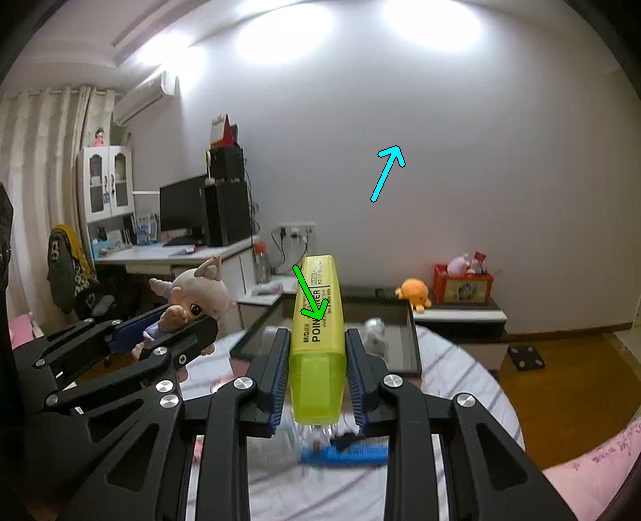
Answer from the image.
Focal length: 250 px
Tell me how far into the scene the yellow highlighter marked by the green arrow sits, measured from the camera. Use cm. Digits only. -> 11.5
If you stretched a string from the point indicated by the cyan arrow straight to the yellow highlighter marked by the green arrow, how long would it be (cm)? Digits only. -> 137.5
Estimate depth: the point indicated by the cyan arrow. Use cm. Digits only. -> 119.6
